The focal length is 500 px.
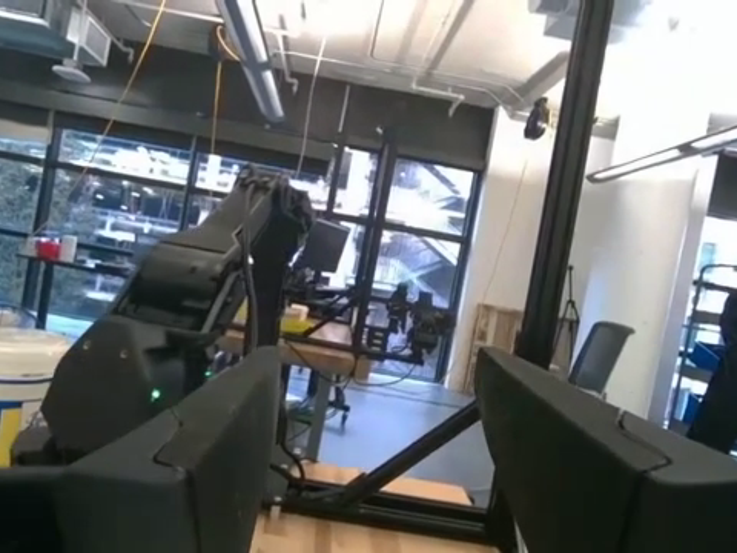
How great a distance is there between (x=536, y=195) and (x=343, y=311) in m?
3.177

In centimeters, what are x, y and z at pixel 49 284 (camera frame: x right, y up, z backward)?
(-280.3, -7.3, -419.6)

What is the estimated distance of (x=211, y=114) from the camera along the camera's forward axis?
4.628 meters

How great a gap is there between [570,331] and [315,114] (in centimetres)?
299.5

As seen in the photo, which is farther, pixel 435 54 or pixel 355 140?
pixel 355 140

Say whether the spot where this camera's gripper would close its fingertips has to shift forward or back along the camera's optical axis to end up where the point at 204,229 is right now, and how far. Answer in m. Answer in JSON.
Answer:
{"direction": "forward", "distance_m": 0.312}

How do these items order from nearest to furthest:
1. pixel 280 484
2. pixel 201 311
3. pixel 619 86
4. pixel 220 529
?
1. pixel 220 529
2. pixel 201 311
3. pixel 280 484
4. pixel 619 86

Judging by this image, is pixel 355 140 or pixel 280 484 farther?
pixel 355 140

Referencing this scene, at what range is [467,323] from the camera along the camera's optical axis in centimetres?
487.3

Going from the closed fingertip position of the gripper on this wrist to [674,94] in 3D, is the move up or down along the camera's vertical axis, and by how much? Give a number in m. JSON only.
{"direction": "up", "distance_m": 1.345}

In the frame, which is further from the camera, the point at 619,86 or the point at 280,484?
the point at 619,86

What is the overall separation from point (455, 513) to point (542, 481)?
719mm

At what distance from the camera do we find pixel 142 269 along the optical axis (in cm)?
36.4

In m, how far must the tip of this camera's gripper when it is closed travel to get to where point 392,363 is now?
2.213

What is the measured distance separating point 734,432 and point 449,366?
4.251 m

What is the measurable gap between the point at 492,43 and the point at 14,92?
4.293 metres

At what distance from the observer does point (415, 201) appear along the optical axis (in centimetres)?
493.0

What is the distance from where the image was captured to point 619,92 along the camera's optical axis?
390.5cm

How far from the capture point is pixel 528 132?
460.5 centimetres

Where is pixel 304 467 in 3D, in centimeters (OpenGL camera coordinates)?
(-10.4, -30.9, -79.6)

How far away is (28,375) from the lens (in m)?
0.453

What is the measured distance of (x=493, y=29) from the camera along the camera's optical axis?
3799 mm

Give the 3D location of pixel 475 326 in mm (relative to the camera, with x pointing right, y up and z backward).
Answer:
(1022, -482, -4868)

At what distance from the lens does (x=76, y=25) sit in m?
4.027

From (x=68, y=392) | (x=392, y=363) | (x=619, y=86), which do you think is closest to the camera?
(x=68, y=392)

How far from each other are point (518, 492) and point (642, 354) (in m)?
4.597

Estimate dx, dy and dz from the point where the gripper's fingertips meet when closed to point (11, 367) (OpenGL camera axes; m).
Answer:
(-0.340, -0.066, -0.335)
